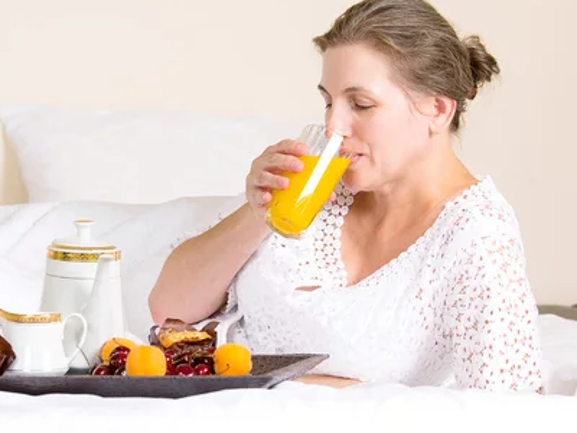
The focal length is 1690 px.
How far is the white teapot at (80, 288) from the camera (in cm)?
205.3
